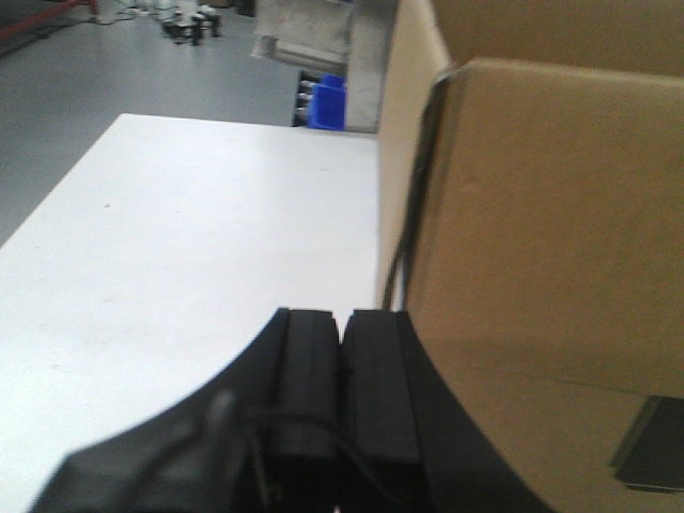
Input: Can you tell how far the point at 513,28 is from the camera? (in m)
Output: About 0.433 meters.
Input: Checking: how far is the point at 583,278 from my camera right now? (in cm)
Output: 21.1 centimeters, roughly.
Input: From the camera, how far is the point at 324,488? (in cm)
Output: Looks like 7.4 centimeters.
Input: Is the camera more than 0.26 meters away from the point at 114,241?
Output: yes
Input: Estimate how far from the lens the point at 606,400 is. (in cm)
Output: Its depth is about 24.8 centimeters.
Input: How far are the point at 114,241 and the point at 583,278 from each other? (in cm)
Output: Looks like 44.3 centimeters.
